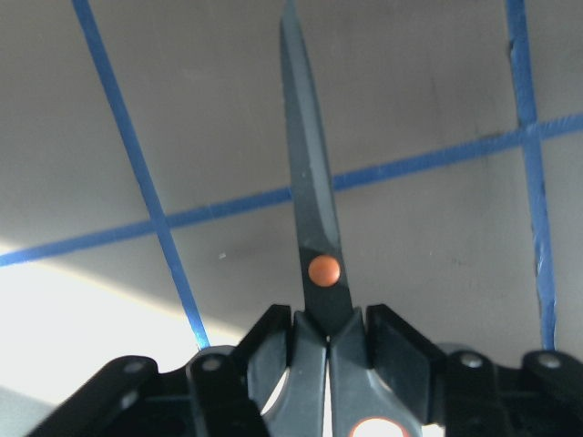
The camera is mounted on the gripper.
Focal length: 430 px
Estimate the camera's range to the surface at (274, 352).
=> 127 mm
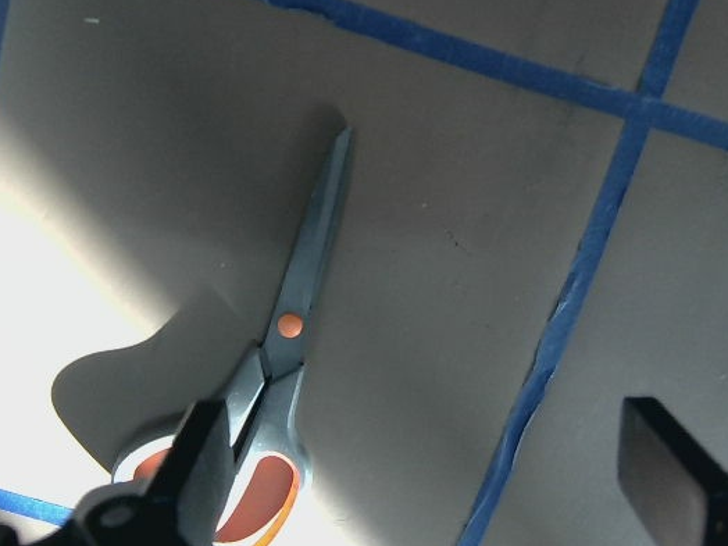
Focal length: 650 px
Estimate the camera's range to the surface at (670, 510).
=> 115 mm
